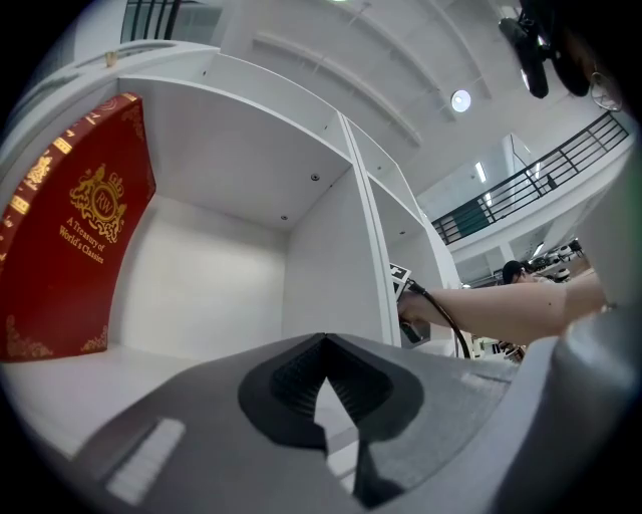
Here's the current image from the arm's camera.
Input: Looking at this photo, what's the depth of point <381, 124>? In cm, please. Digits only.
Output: 230.6
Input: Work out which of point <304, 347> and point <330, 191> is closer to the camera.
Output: point <304, 347>
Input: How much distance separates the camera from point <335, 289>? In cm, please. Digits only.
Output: 18.7
